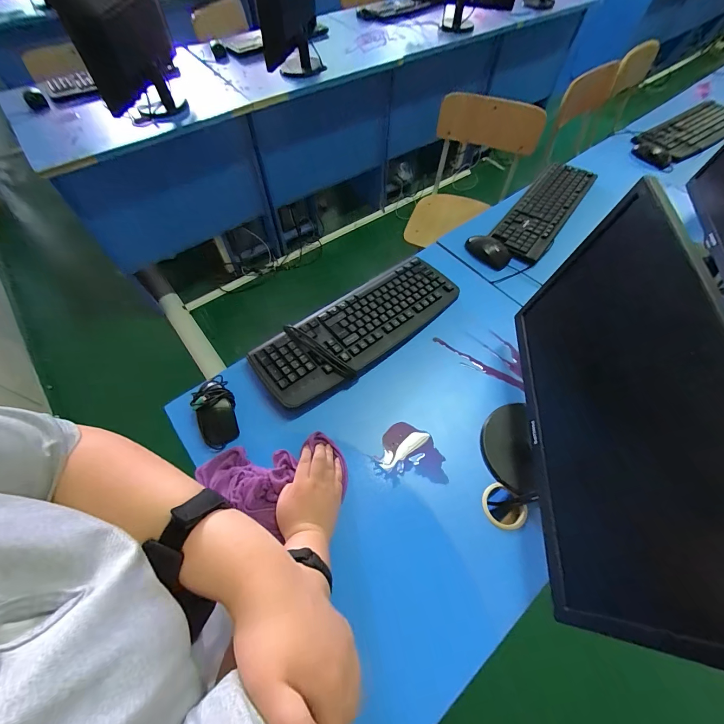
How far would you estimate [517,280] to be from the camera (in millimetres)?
774

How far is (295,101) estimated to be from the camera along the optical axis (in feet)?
4.21

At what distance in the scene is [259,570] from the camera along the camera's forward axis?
0.26 metres

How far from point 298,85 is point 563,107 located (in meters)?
1.01

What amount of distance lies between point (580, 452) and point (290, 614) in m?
0.42

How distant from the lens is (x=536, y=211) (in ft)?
2.83

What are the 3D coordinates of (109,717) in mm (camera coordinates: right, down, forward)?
(-118, 166, 156)

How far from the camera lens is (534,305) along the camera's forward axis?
0.57m

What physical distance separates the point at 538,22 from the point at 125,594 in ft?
8.44

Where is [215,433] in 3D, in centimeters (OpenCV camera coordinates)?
(-25.4, 12.3, 58.0)

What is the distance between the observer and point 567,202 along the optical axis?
0.87 m

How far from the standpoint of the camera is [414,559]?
0.52m

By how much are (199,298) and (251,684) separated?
1.74 m

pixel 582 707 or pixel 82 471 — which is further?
pixel 582 707

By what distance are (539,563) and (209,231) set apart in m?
1.65

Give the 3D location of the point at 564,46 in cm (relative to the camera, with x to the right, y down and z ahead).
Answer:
(118.7, -185.1, 196.4)

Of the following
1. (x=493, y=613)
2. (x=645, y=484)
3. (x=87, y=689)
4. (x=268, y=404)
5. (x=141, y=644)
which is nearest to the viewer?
(x=87, y=689)

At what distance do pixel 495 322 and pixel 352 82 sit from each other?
124.2 centimetres

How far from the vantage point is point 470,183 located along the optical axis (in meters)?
2.43

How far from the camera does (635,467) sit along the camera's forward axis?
1.324 ft

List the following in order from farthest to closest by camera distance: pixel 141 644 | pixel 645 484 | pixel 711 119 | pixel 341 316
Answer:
1. pixel 711 119
2. pixel 341 316
3. pixel 645 484
4. pixel 141 644

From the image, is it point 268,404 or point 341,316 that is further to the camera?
point 341,316

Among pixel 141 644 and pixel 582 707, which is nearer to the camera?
pixel 141 644
